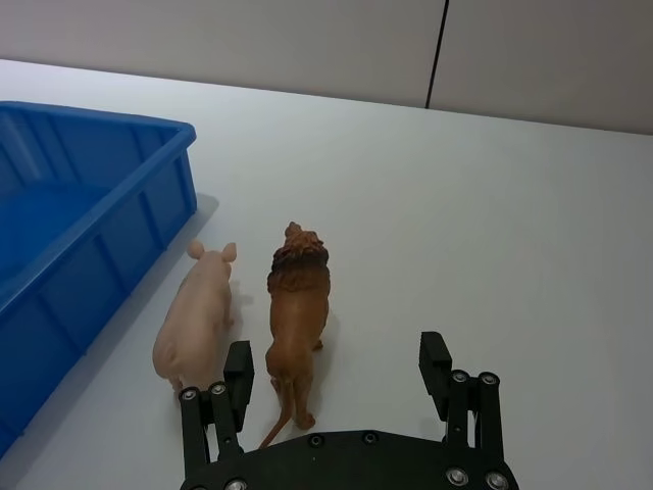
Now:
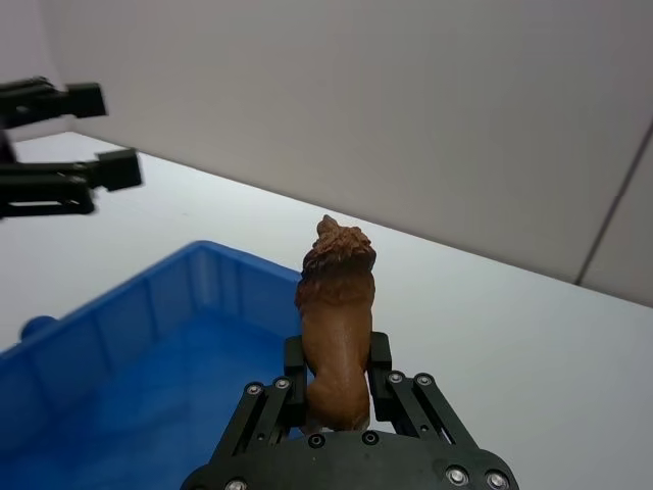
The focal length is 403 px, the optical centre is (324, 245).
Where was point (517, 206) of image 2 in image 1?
[358, 38]
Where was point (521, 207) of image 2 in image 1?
[362, 38]
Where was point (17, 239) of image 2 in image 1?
out of view
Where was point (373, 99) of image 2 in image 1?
out of view
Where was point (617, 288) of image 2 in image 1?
[457, 105]
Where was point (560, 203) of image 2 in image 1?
[395, 26]
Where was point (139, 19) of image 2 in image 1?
out of view
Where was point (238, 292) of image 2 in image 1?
[65, 154]
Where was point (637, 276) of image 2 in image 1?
[470, 89]
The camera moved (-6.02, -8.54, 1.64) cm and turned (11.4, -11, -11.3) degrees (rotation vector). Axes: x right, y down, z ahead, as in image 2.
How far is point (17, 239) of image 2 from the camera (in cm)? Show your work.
Match in image 1: out of view, so can't triangulate
Depth by eye ≈ 49.9 cm
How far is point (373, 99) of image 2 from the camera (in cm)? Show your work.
Match in image 1: out of view, so can't triangulate
Depth by eye ≈ 51.7 cm
